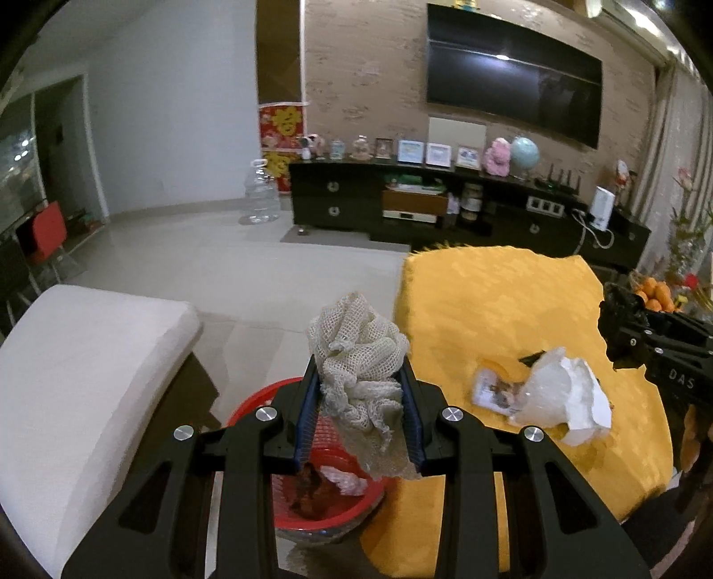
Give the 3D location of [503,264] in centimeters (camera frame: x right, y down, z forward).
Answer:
(37.0, -7.9, 62.5)

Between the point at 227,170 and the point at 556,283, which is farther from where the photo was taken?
the point at 227,170

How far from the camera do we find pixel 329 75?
4.365ft

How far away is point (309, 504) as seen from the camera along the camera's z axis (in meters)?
0.33

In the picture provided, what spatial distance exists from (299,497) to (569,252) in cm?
171.1

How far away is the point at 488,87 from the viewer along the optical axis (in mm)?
1112

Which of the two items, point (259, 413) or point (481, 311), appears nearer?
point (259, 413)

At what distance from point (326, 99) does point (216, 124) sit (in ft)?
2.97

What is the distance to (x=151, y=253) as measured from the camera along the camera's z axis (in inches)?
61.15

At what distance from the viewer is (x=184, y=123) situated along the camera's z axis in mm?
1611

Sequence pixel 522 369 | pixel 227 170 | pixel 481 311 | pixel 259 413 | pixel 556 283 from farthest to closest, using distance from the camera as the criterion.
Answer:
pixel 227 170 > pixel 556 283 > pixel 481 311 > pixel 522 369 > pixel 259 413

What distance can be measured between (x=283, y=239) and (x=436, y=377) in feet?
4.61

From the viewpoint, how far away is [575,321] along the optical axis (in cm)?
45.7

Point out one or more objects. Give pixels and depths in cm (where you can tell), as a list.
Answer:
- white cushioned seat [84,356]
- red mesh basket [328,512]
- clear plastic bag [542,391]
- dark TV cabinet [446,209]: 140.8 cm
- water jug [261,196]
- printed wrapper [494,394]: 31.3 cm

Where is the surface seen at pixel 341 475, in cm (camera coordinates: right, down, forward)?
(-2.6, 29.3, 38.0)

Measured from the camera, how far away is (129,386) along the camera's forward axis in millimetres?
307

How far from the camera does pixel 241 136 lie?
1674mm

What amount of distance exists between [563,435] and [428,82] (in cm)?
166.6
